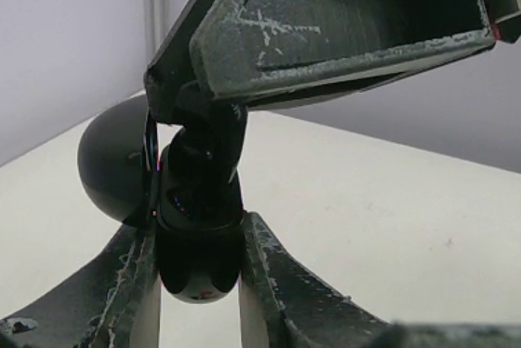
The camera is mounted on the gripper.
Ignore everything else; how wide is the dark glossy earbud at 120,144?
Somewhere near 2 cm.

